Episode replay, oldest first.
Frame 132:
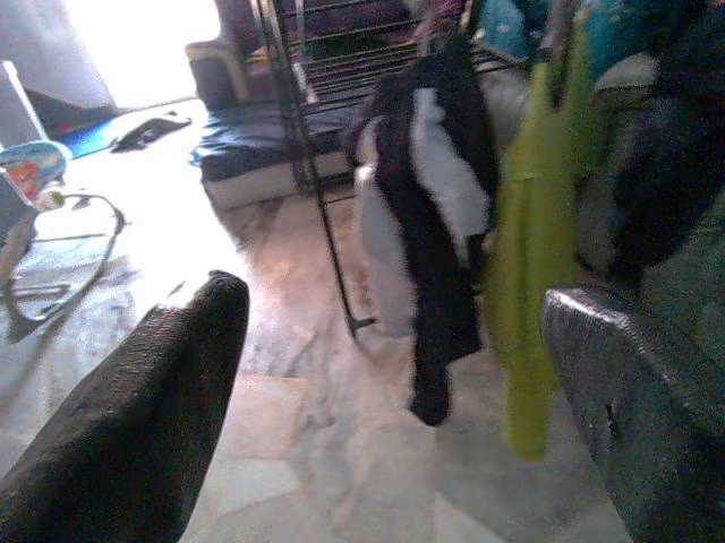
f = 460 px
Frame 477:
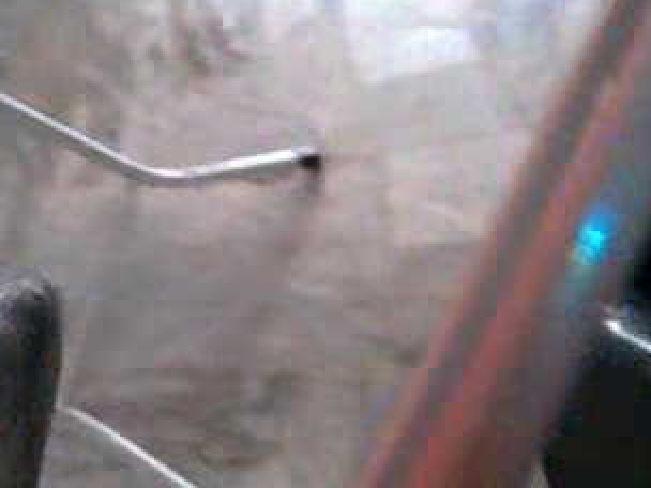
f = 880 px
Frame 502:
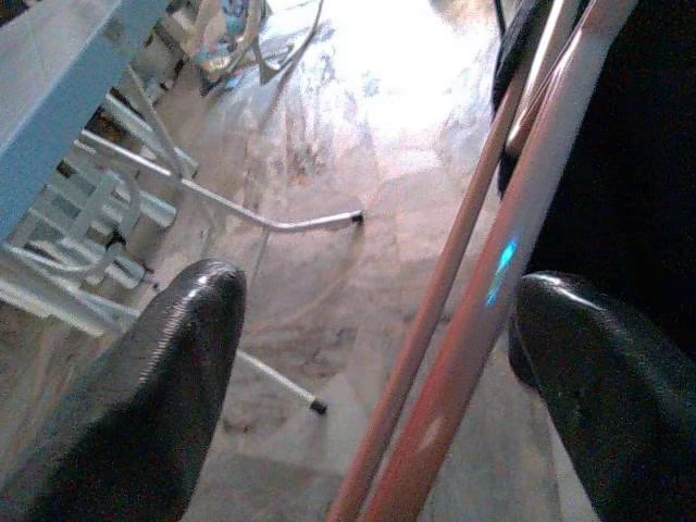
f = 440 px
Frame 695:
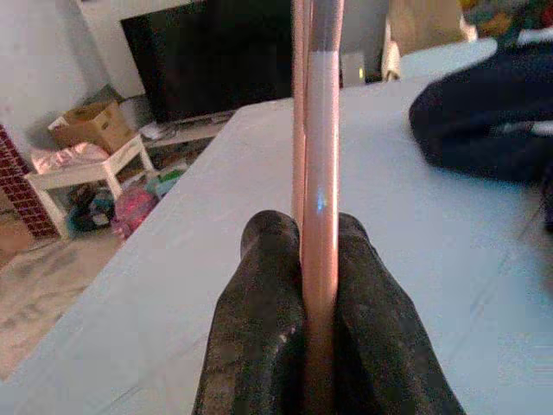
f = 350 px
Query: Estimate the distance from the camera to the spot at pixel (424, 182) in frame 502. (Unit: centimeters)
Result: about 110.0 cm
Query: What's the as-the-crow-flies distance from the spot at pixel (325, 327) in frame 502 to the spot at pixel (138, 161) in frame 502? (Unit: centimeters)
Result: about 54.1 cm
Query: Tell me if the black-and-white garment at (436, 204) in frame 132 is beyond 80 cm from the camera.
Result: no
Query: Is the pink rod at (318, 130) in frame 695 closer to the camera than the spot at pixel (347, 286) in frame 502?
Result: yes
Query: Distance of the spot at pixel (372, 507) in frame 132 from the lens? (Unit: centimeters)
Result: about 81.7 cm
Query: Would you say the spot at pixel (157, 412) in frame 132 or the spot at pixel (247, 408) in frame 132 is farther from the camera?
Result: the spot at pixel (247, 408) in frame 132
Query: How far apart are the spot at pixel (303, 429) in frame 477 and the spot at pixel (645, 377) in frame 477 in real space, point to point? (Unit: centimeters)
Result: about 90.4 cm
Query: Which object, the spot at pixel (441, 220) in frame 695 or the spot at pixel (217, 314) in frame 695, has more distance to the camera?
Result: the spot at pixel (441, 220) in frame 695
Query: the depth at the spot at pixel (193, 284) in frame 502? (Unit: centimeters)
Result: about 8.1 cm
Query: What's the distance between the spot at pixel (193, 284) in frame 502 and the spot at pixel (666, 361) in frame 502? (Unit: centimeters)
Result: about 7.7 cm
